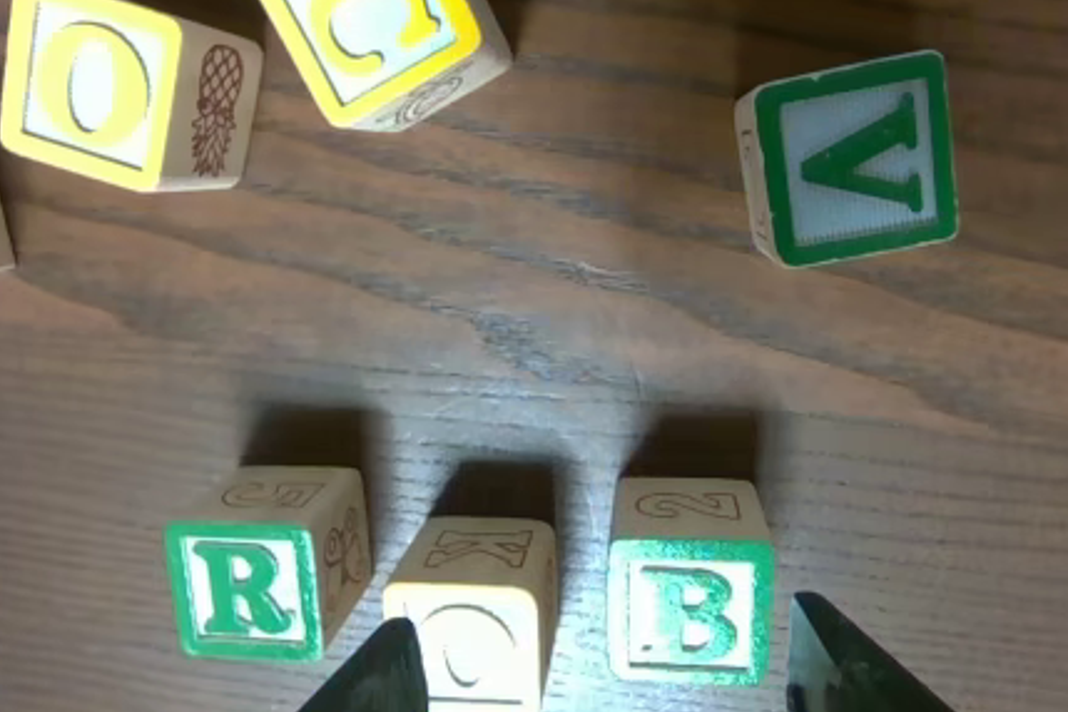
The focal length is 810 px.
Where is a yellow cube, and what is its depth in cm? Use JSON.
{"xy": [128, 80], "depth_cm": 13.4}
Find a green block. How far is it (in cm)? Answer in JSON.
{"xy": [847, 153], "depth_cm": 12.8}
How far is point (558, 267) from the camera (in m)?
0.17
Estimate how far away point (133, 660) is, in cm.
20.0
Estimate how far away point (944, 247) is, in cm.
15.9
